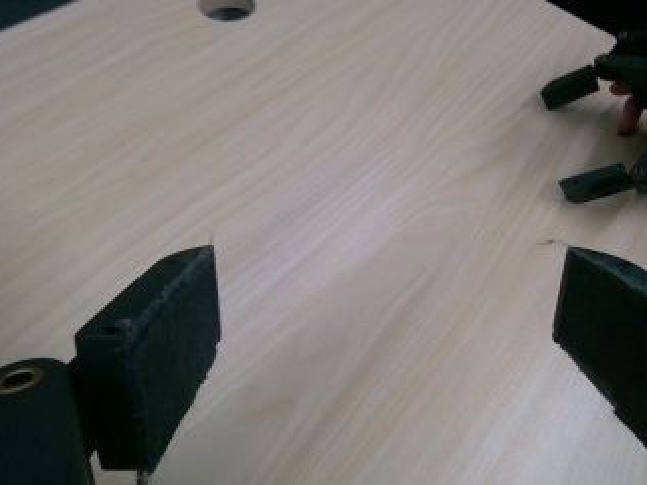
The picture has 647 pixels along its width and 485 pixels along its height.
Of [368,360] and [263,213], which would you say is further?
[263,213]

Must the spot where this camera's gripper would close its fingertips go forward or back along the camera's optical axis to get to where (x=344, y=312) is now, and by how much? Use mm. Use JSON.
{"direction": "forward", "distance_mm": 143}

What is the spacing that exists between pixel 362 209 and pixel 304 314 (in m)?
0.08

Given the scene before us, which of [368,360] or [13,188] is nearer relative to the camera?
[368,360]

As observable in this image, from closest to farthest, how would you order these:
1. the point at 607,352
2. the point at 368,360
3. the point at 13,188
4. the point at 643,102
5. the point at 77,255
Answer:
1. the point at 607,352
2. the point at 368,360
3. the point at 77,255
4. the point at 13,188
5. the point at 643,102

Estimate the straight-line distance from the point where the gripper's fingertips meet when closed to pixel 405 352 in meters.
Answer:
0.15

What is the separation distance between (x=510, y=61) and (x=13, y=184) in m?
0.40

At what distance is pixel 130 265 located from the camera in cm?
26.4

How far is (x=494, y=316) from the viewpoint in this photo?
0.26 m

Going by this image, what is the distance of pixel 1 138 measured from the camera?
30.5cm

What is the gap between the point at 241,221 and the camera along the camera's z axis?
0.927 ft

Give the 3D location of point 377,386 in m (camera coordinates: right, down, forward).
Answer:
(0.029, 0.078, 0.236)

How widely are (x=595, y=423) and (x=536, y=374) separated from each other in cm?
3.9

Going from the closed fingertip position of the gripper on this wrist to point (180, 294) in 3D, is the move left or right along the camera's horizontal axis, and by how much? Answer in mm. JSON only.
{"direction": "left", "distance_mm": 42}

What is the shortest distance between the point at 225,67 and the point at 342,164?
0.13 m

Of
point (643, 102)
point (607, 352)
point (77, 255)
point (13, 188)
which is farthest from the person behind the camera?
point (643, 102)

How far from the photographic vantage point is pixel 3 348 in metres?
0.24

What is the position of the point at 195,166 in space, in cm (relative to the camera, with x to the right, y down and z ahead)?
(-8.6, -5.1, 30.2)

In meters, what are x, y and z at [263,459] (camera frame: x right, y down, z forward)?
(-0.029, 0.106, 0.216)

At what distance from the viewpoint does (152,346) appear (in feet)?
0.23

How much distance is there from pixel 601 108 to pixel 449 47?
141mm

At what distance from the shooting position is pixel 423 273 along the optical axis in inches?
10.67

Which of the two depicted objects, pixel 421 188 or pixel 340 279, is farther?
pixel 421 188

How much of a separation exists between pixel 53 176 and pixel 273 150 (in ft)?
0.47

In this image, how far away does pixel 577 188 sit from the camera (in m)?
0.29

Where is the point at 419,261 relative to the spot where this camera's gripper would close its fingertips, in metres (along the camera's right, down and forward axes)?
(0.045, 0.005, 0.163)

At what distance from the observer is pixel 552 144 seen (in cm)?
33.6
